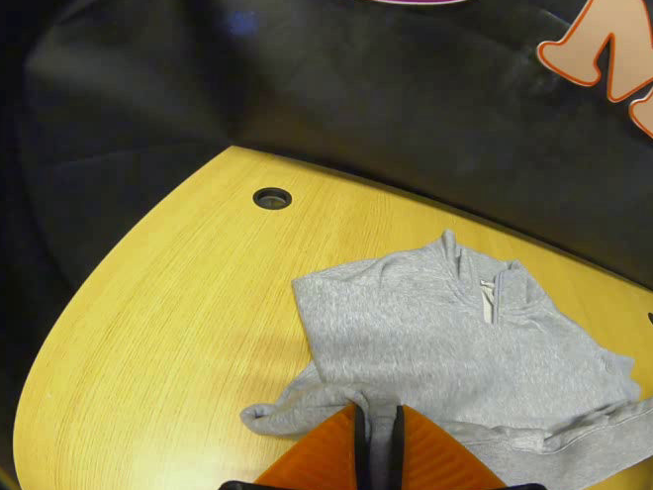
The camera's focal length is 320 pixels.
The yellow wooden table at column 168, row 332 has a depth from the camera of 10 inches.
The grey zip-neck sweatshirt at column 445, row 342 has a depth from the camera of 10 inches.
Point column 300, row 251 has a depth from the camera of 14 inches.
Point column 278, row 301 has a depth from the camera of 12 inches.
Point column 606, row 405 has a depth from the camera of 8 inches.
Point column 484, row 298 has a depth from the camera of 13 inches.
